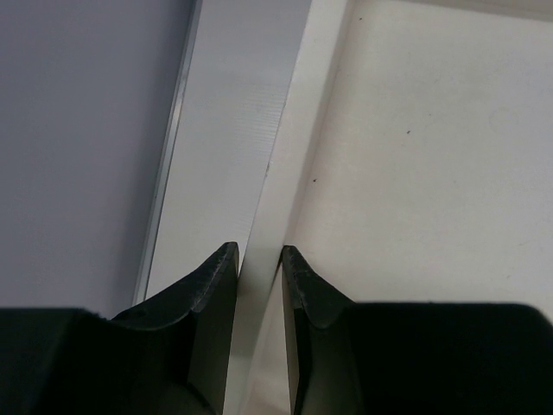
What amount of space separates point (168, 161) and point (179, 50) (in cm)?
15.4

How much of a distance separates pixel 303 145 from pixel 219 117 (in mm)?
318

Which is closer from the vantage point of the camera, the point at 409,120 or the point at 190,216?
the point at 409,120

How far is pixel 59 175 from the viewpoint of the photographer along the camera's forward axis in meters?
0.311

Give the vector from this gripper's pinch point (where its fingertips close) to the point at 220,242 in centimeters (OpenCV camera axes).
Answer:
(-6.2, 2.1, 28.3)

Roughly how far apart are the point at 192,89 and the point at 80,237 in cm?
22.8

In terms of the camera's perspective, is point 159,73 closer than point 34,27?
No

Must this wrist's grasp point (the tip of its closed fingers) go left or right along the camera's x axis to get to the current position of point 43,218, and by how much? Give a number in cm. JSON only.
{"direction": "left", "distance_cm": 20.4}

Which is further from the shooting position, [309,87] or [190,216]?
[190,216]

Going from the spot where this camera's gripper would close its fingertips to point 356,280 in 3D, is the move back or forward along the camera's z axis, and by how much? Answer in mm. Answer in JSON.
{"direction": "forward", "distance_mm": 22}

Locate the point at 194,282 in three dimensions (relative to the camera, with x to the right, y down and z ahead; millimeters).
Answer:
(-23, 20, 97)

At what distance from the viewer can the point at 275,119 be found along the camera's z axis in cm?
42.5

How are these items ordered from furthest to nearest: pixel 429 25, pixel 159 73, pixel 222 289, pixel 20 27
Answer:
pixel 159 73
pixel 20 27
pixel 429 25
pixel 222 289

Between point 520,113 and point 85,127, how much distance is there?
350 mm

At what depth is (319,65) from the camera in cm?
14.2

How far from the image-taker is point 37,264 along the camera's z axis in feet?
1.011

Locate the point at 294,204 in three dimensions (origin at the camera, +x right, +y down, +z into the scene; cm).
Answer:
(0.9, -0.4, 14.6)

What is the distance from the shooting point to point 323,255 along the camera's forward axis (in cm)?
17.3

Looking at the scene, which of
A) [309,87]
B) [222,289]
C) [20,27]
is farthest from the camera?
[20,27]

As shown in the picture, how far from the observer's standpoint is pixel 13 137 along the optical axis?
0.849 ft

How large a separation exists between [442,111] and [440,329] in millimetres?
161

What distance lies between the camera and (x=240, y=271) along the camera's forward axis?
0.475 feet

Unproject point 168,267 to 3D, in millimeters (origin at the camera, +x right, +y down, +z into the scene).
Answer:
(-138, 71, 441)

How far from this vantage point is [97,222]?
14.77 inches

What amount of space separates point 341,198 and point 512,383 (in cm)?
14.4

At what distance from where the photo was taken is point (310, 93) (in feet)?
0.467

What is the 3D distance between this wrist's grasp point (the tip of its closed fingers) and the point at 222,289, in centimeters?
4.8
